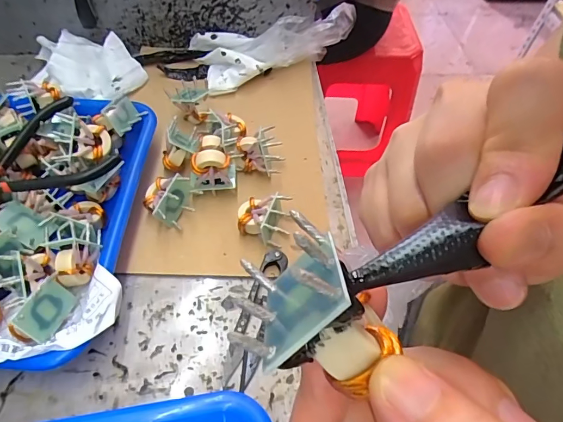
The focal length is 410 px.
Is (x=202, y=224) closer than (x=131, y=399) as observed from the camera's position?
No

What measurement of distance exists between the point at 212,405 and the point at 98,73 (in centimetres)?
35.2

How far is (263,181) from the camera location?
374mm

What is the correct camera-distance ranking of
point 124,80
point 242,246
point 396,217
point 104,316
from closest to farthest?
point 396,217, point 104,316, point 242,246, point 124,80

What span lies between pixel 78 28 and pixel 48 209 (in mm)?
247

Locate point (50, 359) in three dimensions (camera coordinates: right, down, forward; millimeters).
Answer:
(-140, 90, 239)

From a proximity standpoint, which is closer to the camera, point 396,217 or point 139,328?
point 396,217

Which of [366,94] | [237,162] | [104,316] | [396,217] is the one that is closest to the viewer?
[396,217]

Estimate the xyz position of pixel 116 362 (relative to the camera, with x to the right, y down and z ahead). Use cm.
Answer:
(-11.1, 10.2, 27.0)

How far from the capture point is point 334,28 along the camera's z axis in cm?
46.6

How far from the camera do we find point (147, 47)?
1.557 feet

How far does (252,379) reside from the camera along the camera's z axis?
272 mm

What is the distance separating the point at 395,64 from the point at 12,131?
0.846 meters

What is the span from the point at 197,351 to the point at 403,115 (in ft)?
3.072

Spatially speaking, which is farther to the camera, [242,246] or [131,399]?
[242,246]

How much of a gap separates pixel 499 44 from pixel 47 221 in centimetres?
194.6

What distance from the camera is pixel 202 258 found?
1.051ft

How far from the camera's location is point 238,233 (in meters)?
0.335

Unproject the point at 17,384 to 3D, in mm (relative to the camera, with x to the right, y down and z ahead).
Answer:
(-172, 113, 256)

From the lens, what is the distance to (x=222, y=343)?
28.6cm

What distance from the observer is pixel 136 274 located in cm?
31.0

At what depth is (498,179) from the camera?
110 mm

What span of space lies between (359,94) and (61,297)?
124.6 cm
